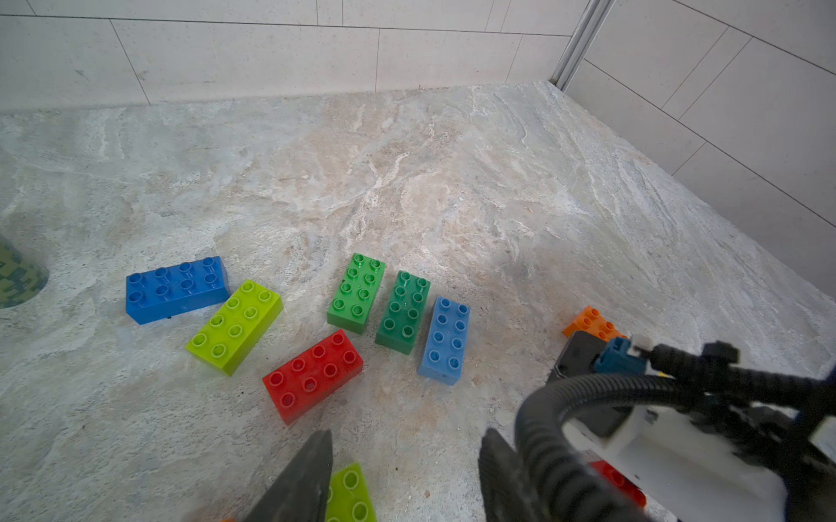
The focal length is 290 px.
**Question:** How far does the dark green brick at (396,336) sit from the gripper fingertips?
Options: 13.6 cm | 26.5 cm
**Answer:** 13.6 cm

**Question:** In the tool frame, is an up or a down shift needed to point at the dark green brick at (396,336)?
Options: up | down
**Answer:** down

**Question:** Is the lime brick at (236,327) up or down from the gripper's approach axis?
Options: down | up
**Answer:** down

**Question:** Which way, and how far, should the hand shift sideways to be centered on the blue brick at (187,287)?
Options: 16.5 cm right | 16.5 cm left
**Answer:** 16.5 cm left

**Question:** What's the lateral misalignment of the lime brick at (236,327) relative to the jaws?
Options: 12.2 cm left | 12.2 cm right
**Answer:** 12.2 cm left

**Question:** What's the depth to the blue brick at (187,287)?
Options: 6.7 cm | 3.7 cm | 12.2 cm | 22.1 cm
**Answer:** 22.1 cm

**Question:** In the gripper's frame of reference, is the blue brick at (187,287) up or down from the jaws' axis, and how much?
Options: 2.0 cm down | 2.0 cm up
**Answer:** 2.0 cm down

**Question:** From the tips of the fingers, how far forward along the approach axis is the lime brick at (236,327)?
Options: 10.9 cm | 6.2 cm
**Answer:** 10.9 cm

